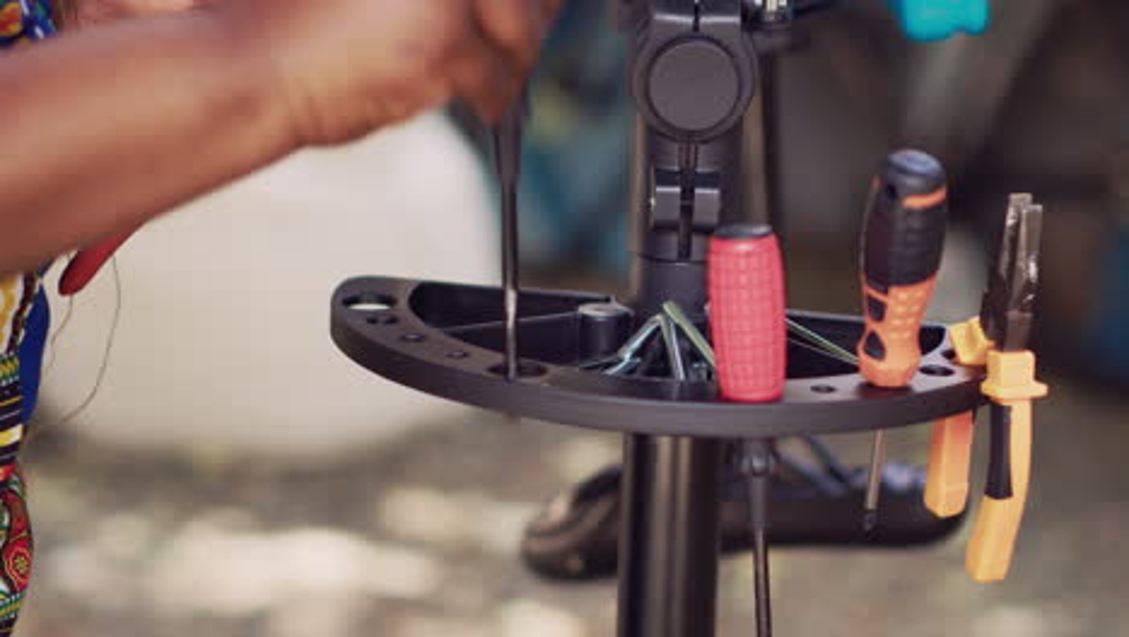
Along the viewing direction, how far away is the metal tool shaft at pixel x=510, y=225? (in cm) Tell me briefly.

About 104.1 cm.

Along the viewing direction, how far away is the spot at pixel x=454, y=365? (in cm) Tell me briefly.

About 108.3 cm.

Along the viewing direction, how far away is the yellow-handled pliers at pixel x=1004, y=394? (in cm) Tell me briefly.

About 109.1 cm.

